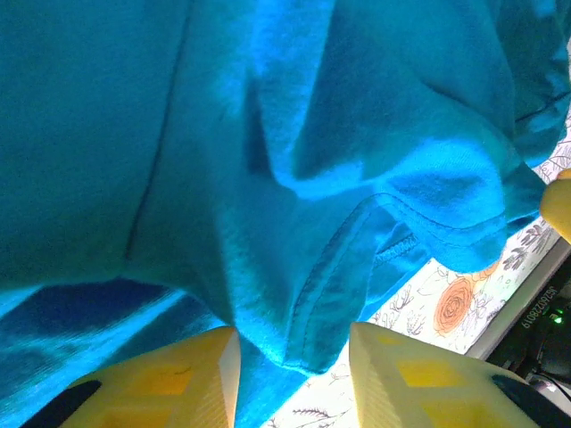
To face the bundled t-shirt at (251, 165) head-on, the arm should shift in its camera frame up.
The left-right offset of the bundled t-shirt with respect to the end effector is one centimetre left.
